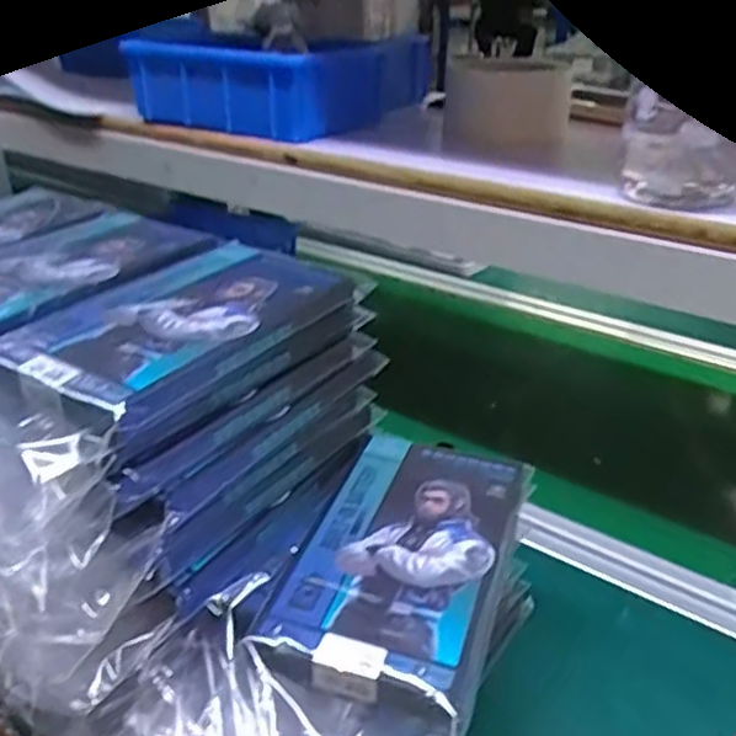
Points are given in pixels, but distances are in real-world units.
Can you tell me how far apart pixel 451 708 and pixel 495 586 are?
0.078 m

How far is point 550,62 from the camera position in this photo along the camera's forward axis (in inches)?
23.55

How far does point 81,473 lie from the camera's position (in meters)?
0.304

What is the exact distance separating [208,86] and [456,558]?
1.359 feet

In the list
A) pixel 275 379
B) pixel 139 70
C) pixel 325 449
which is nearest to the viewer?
pixel 275 379

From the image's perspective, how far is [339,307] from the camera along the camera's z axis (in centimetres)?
41.4

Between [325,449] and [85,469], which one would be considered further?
[325,449]

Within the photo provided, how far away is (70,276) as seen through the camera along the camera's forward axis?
419 mm

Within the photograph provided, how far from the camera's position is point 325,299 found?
1.329 feet

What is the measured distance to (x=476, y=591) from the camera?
0.354 meters

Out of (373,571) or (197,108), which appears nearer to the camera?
(373,571)

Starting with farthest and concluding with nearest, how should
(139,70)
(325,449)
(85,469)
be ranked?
(139,70) → (325,449) → (85,469)

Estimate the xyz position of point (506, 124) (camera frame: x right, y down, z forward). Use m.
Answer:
(0.112, -0.197, 0.619)

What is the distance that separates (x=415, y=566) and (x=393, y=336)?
36.7 cm

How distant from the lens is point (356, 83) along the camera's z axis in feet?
2.016

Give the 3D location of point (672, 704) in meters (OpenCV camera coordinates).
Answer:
(0.165, 0.182, 0.412)

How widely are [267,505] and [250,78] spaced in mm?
330

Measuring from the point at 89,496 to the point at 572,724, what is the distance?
0.896ft

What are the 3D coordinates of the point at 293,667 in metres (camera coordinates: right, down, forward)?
(-0.032, 0.129, 0.329)

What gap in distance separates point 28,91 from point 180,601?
606 mm

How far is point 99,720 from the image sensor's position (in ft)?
1.199

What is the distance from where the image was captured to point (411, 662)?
32.0 cm

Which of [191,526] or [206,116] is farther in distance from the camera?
[206,116]
